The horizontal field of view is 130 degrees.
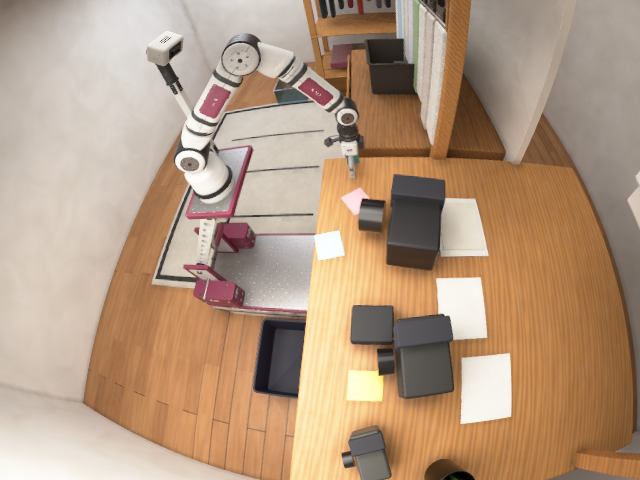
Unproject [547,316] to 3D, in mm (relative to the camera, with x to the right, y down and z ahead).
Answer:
(680, 229, 627)

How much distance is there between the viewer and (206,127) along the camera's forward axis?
74.3 cm

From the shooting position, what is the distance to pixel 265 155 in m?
2.69

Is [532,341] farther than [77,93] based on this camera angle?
No

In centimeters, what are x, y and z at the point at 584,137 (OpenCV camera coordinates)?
(269.5, -104.4, 182.7)

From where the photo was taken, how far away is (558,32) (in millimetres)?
434

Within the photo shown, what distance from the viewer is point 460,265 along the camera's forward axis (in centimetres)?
76.5

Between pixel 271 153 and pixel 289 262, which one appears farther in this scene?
pixel 271 153

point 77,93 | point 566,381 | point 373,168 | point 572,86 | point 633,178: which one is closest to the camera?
point 566,381

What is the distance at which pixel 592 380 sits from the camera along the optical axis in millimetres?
486

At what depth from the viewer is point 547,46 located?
51.0 centimetres

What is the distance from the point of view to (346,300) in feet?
2.54

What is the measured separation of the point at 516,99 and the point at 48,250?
3137mm

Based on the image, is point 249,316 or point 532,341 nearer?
point 532,341

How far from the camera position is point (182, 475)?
1077 millimetres

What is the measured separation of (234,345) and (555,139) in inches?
150.42

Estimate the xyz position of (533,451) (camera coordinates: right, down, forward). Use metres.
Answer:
(0.577, 0.571, 0.448)

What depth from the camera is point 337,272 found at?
0.82m

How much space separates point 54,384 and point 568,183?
364.6cm

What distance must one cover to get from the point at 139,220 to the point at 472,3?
10.960ft

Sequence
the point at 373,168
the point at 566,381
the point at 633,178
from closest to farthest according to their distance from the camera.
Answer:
the point at 566,381
the point at 373,168
the point at 633,178

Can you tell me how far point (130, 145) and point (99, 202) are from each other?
2.481 ft

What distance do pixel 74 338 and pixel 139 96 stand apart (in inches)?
103.76
